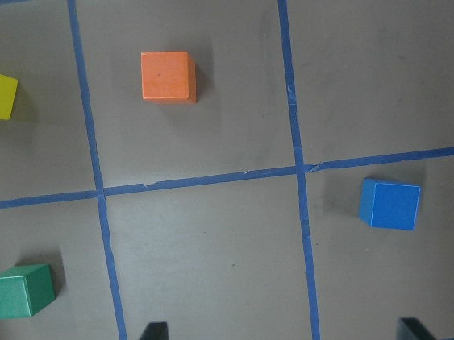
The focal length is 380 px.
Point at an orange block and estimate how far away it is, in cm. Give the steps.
Position in the image: (167, 70)
Opposite edges: (168, 51), (168, 103)
Size in the image = 103 − 51 = 52 px
Actual size ≈ 5.2 cm
Distance from the camera = focal length × actual size / size in the image = 380 × 5.2 / 52 = 38.0 cm
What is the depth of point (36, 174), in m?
0.458
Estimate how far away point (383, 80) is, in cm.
43.3
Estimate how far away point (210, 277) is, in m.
0.469
